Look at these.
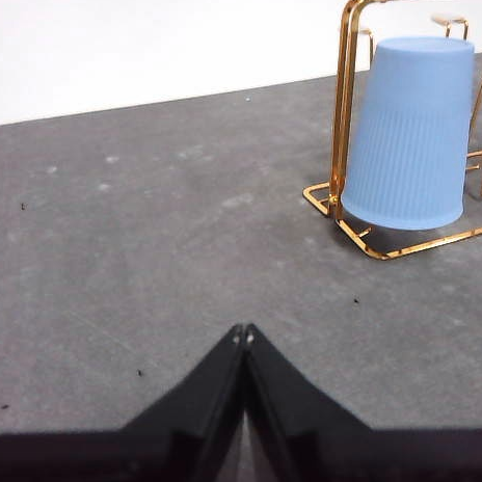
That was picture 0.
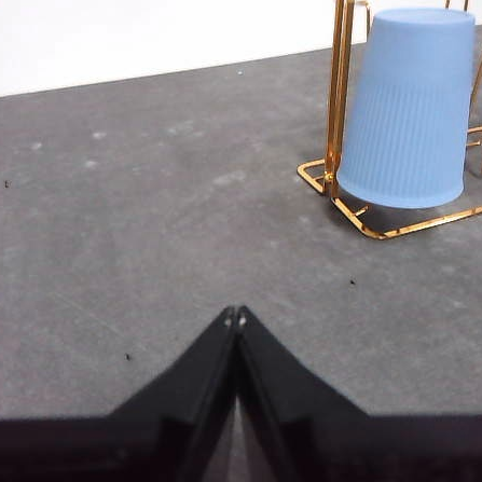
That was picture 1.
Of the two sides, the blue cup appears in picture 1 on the right.
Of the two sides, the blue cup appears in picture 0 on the right.
